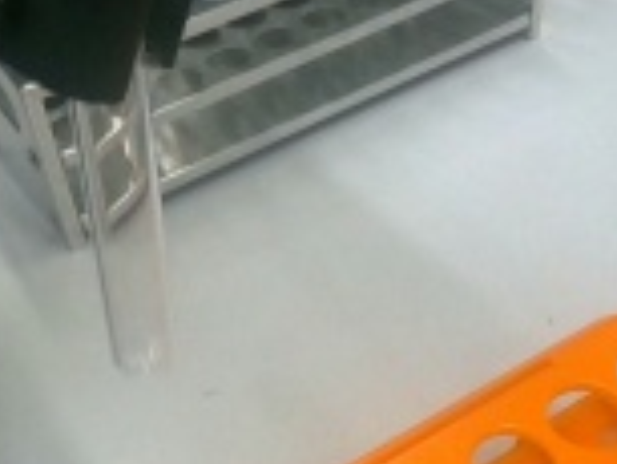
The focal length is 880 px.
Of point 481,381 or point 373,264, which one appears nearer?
point 481,381

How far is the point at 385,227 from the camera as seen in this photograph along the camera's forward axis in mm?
335

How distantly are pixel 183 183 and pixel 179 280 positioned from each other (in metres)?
0.053

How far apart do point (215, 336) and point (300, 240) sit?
0.185 feet

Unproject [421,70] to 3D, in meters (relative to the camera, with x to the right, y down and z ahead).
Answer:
(0.048, -0.070, 0.403)

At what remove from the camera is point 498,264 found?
0.316 meters

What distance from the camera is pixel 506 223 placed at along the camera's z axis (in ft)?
1.088

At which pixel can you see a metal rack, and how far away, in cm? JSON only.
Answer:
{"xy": [328, 14], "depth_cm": 37.0}

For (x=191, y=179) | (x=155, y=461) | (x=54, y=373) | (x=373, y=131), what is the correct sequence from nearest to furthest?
(x=155, y=461)
(x=54, y=373)
(x=191, y=179)
(x=373, y=131)

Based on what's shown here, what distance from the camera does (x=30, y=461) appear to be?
25.9 centimetres

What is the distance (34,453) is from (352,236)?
0.141 metres

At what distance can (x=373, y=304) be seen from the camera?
304 millimetres

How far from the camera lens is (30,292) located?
0.320 meters

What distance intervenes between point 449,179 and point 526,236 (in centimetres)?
4.2

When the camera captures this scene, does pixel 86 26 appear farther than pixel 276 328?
No

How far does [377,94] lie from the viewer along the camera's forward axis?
15.91 inches

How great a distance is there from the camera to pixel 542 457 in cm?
19.6

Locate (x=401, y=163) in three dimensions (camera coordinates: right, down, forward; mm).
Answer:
(36, -27, 365)
